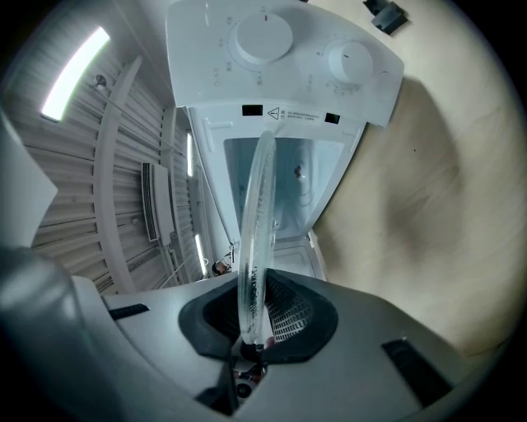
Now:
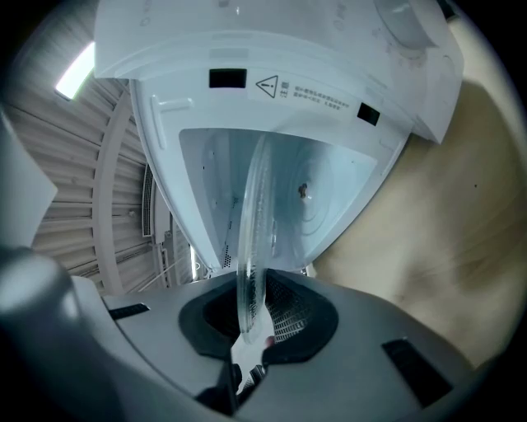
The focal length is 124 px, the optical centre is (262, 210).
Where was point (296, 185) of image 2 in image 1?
[291, 169]
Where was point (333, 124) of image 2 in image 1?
[310, 129]
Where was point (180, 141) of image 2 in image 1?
[224, 146]
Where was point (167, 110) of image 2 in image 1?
[215, 128]
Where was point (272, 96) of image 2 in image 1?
[277, 118]
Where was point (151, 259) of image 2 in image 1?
[161, 261]
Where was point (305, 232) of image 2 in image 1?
[303, 204]
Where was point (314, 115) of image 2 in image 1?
[299, 126]
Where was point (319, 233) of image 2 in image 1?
[313, 201]
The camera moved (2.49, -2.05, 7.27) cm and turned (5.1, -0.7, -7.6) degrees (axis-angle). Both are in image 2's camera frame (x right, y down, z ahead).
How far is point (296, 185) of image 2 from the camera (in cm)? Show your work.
In image 1: (291, 169)
Lens distortion: small
Without the rotation = (291, 169) rotated by (-5.1, 0.7, 7.6) degrees = (296, 185)
Parallax in x = 296 - 296 = 0 px, too small to triangulate
Estimated depth ≈ 31.4 cm
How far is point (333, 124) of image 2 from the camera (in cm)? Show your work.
In image 1: (310, 129)
Lens distortion: too large to triangulate
Estimated depth ≈ 7.4 cm
